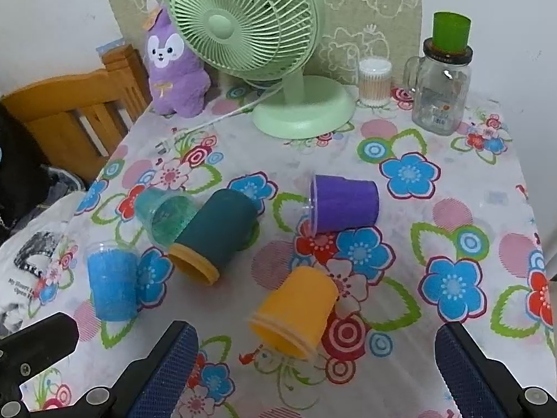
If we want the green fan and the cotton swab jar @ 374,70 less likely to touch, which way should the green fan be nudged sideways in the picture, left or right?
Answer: left
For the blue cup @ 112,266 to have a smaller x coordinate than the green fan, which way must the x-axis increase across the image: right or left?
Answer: right
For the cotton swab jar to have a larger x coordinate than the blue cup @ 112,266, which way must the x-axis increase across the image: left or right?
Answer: right
